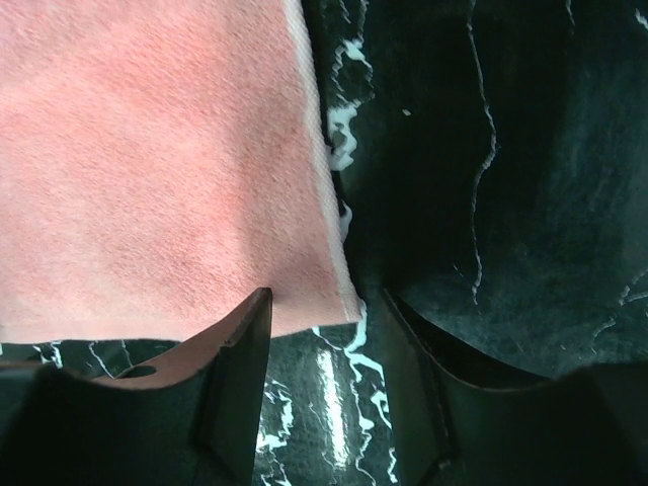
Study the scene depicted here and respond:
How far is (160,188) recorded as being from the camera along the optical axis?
0.493 ft

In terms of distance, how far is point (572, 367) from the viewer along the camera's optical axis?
144 mm

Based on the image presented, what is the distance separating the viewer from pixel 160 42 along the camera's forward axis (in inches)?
4.95

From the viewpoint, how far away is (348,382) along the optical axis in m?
0.176

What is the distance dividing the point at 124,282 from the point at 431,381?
0.147 m

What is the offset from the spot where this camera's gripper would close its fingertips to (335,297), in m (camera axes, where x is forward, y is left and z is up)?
(0.005, -0.005, 0.000)

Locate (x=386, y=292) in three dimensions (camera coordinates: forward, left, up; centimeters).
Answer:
(13.9, -2.0, -1.6)

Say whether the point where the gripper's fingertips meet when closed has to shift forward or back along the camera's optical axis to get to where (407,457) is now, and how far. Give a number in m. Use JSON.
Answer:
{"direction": "back", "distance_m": 0.054}

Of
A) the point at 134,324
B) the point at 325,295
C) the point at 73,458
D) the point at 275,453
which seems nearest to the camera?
the point at 73,458

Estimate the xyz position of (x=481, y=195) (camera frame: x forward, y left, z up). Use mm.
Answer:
(126, -49, 16)

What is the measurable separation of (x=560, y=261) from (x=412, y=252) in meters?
0.048

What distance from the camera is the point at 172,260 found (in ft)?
0.532

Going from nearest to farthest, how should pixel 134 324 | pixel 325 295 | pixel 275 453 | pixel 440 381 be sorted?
pixel 440 381, pixel 325 295, pixel 134 324, pixel 275 453

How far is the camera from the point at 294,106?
0.127 meters

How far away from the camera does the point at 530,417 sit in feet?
0.144

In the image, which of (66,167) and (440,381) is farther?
(66,167)

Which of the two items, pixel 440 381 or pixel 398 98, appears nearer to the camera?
pixel 440 381

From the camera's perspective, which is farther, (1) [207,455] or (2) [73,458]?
(1) [207,455]

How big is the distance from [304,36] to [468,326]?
11.4cm

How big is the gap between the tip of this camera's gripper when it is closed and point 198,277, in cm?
5.3

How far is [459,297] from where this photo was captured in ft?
0.472

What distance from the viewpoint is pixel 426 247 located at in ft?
0.455

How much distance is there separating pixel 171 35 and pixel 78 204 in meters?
0.082

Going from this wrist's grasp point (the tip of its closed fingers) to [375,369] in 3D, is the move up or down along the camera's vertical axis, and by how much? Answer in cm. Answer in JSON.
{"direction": "down", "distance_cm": 3.2}

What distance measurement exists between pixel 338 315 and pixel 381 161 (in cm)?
6.3

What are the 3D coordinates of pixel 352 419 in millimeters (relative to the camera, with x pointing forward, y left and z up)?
(186, -12, -81)

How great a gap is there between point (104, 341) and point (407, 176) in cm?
18.3
